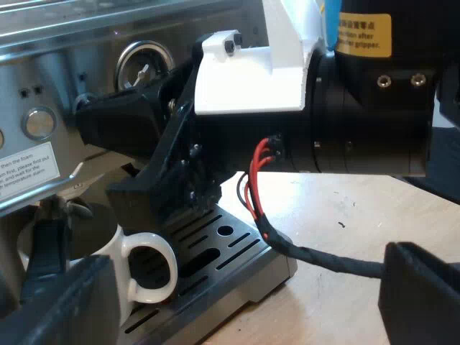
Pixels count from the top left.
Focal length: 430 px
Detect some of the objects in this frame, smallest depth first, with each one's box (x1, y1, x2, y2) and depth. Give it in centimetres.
- silver espresso machine: [0, 0, 297, 345]; 23.9 cm
- white mug: [18, 223, 178, 326]; 35.8 cm

